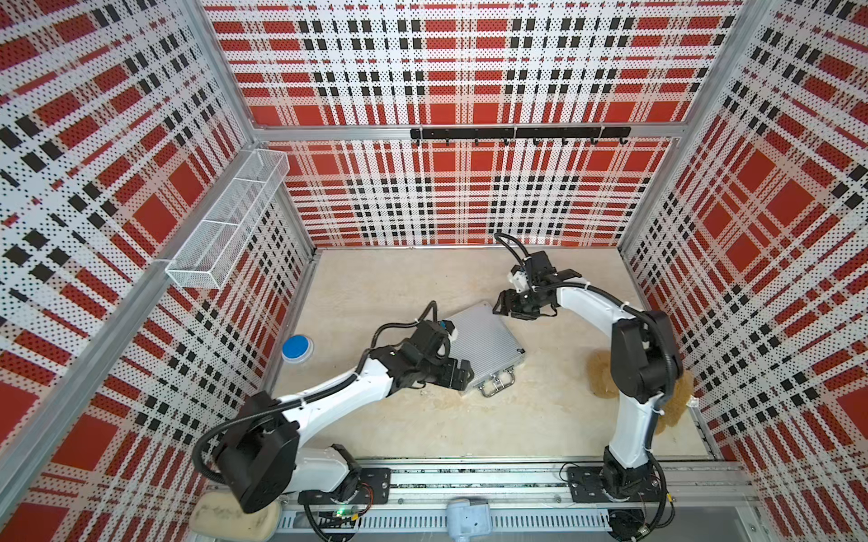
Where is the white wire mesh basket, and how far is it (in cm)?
(205, 260), 69.1 cm
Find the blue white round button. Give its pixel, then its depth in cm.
(295, 351), 94.3 cm
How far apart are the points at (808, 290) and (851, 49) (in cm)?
41.1
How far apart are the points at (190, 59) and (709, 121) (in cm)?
124.8
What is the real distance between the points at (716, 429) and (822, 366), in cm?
33.4
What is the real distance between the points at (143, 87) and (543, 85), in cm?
83.9
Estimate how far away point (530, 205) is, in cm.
115.7
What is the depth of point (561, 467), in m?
0.75
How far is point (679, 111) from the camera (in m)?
0.89
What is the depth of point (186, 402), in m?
0.70
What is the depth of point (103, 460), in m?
0.53
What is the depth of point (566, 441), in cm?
82.1
